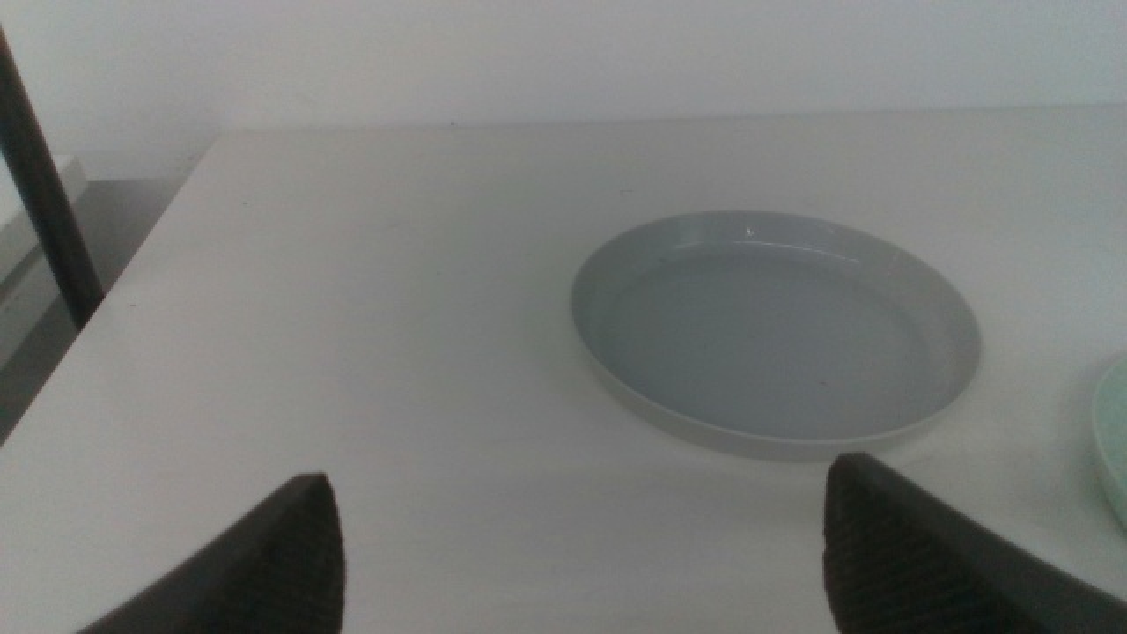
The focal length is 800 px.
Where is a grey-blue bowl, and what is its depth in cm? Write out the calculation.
Location: (775, 330)
Opposite edges: (577, 329), (980, 340)
Apparent span = √((980 - 577)² + (340 - 329)²) = 403 px
Physical span ≈ 18.2 cm
Depth = focal length × physical span / apparent span = 800 × 18.2 / 403 = 36.1 cm
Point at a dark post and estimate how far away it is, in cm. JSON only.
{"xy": [44, 176], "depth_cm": 37.5}
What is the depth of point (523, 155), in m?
0.561
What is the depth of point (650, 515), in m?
0.291
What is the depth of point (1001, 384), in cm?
34.9
